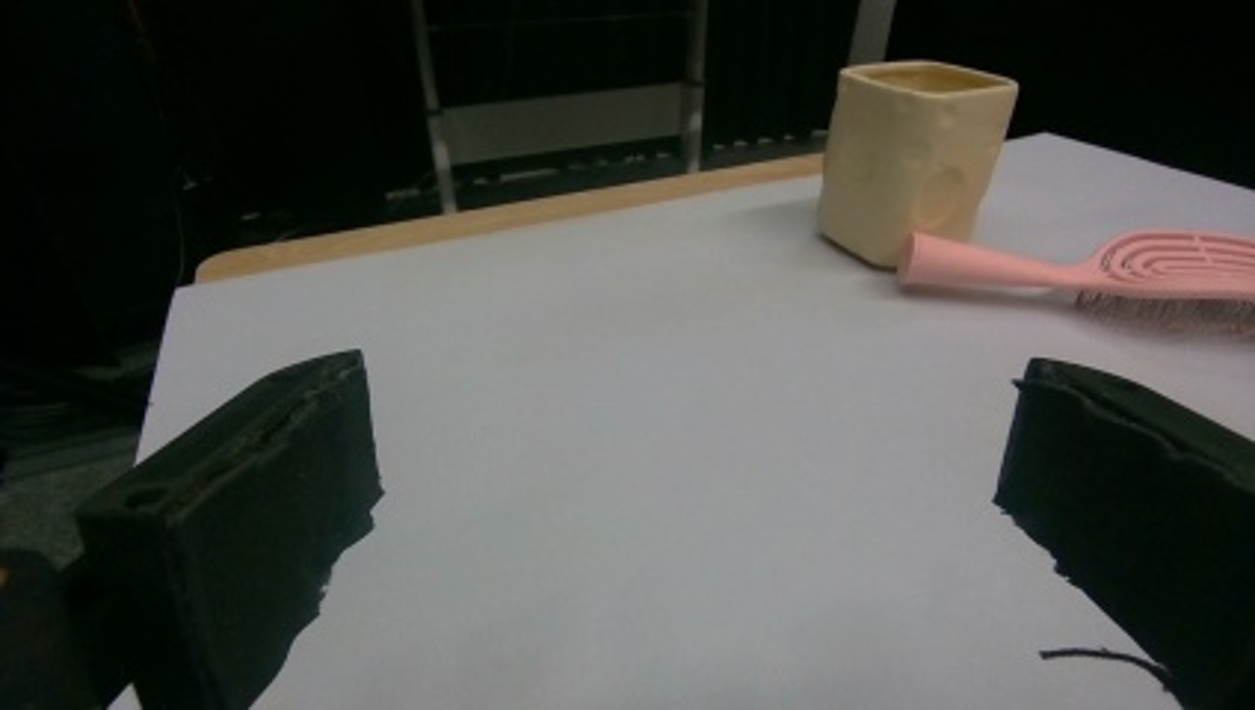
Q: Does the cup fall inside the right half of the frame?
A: Yes.
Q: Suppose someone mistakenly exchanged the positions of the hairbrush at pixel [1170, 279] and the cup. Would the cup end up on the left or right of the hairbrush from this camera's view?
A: Right.
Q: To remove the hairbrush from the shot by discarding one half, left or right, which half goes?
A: Right.
